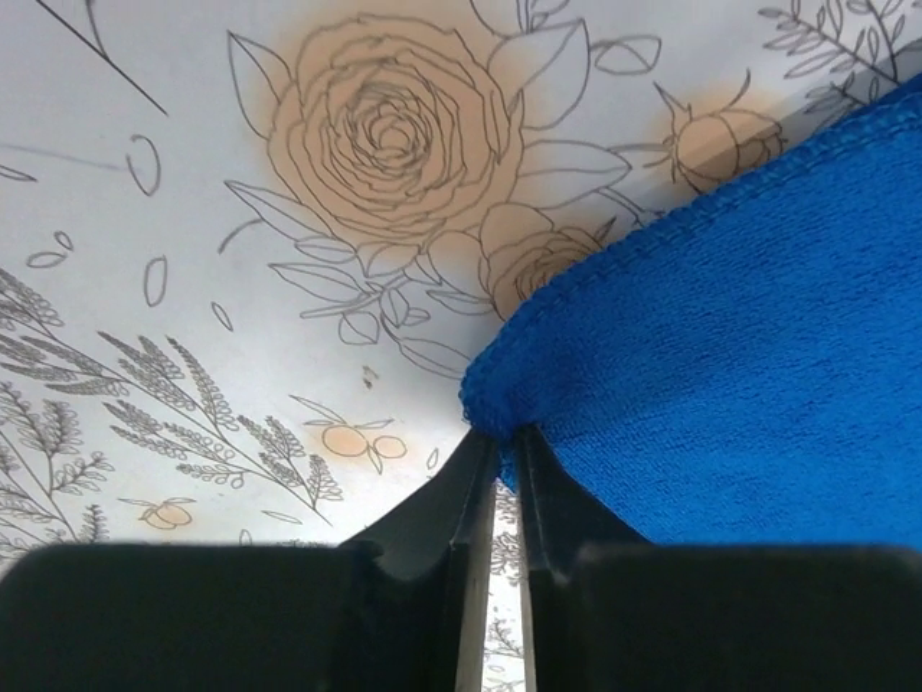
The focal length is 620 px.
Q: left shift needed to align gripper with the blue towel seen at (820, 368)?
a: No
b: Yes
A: a: No
